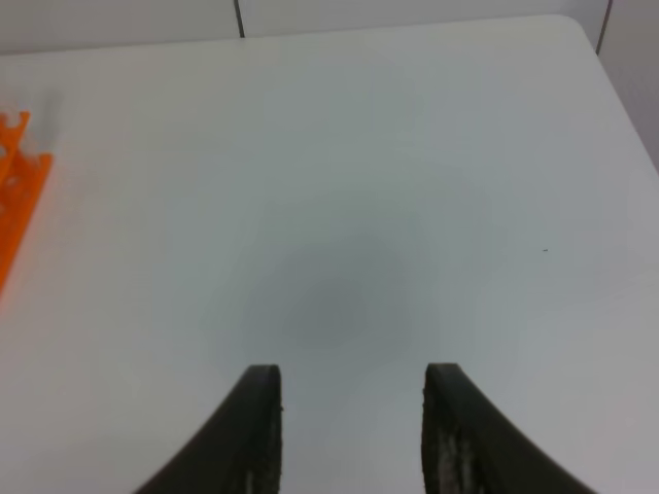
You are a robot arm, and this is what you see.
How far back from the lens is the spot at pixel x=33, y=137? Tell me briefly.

Around 23.3 in.

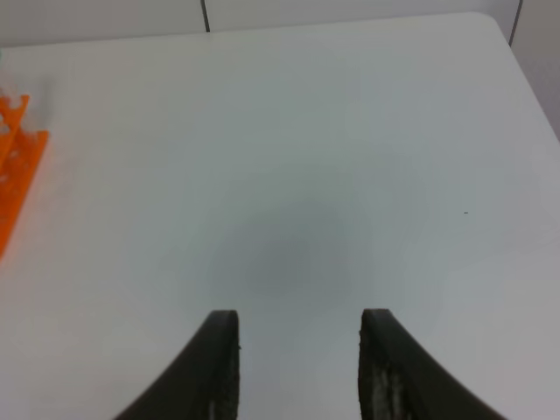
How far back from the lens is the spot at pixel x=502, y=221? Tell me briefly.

Around 18.5 in.

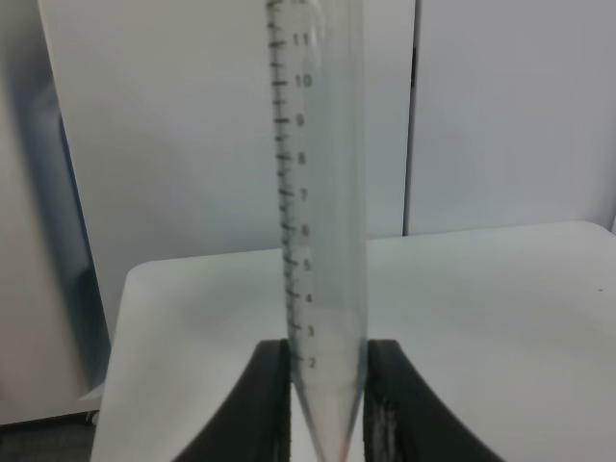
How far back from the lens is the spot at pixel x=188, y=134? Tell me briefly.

Around 24.5 in.

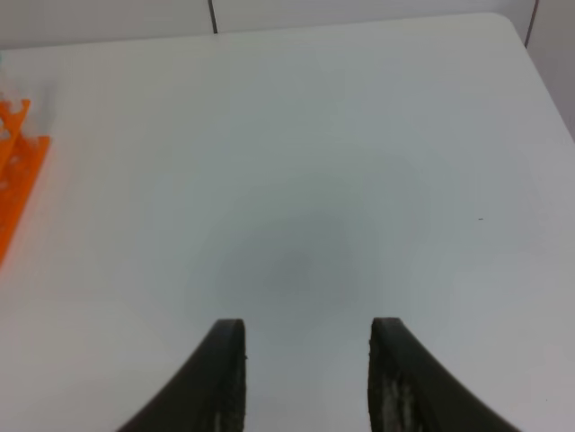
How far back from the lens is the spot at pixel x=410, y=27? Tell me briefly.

Around 26.5 in.

